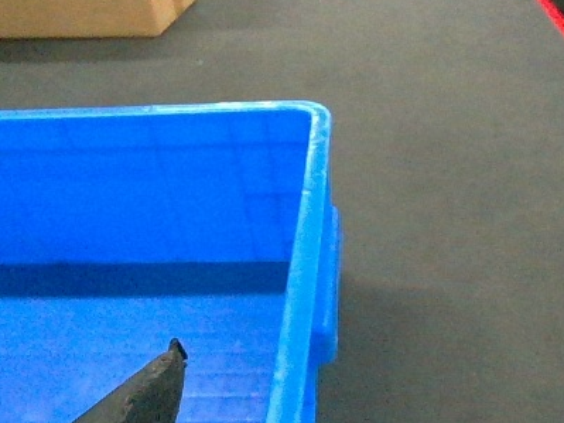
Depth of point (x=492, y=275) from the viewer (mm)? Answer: 531 mm
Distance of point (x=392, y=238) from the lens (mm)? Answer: 593 mm
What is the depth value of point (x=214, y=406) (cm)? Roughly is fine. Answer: 44 cm
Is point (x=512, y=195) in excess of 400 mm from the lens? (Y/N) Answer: Y
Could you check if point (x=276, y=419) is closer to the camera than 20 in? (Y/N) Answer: Y
